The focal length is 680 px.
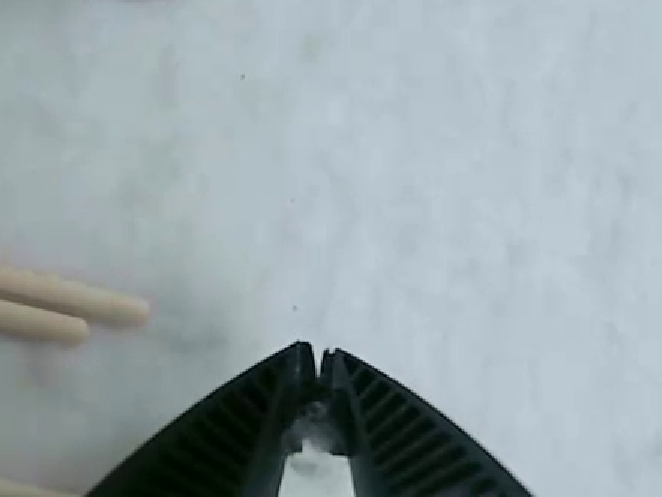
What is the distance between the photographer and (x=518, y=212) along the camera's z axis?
22.0cm

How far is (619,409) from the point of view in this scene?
21.2cm

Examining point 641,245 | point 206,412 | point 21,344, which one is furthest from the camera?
point 641,245

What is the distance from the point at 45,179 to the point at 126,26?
0.051 m

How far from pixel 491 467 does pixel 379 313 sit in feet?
0.315

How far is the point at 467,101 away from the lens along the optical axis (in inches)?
8.88

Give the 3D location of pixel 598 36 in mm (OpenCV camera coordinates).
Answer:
(97, -77, 252)

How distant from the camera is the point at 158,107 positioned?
19.2 cm

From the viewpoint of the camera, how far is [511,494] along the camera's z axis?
0.313 feet

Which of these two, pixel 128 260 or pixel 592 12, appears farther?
pixel 592 12

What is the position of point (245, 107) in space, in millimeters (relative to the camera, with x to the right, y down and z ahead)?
(-25, -41, 200)

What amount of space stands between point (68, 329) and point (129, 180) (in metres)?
0.042

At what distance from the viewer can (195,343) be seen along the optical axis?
177 millimetres

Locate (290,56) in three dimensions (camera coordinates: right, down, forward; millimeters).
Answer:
(-12, -58, 210)

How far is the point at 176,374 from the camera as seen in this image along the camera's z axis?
17.3cm

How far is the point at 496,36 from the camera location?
0.779ft

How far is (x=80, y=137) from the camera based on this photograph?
18.3 cm

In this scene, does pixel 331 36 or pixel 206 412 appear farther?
pixel 331 36

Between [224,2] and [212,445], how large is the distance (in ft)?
0.478

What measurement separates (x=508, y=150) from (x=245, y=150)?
0.288 feet

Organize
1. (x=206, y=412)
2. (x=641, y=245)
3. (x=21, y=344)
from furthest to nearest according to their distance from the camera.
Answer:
1. (x=641, y=245)
2. (x=21, y=344)
3. (x=206, y=412)

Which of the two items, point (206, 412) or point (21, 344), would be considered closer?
point (206, 412)

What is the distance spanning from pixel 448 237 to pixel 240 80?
0.255 feet
